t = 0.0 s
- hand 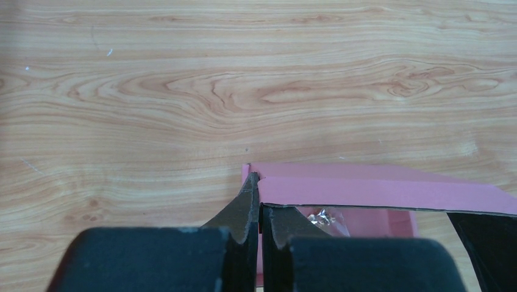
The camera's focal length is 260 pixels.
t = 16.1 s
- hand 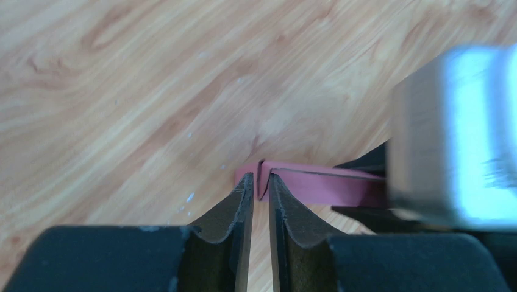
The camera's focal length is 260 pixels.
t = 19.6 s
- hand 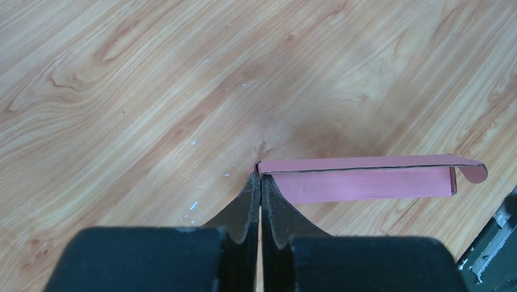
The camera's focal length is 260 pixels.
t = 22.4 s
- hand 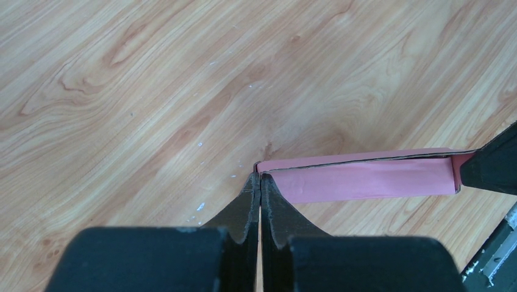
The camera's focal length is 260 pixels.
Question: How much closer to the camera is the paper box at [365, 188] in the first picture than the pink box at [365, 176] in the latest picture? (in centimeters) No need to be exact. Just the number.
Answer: 3

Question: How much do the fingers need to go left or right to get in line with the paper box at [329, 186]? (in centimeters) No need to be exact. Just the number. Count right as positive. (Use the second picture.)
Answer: 4

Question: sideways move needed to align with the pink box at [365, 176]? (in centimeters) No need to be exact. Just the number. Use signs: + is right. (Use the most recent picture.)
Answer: 6

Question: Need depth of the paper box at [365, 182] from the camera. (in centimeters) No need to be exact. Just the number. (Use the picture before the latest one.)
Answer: 15

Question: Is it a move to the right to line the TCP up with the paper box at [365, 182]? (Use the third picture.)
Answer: yes

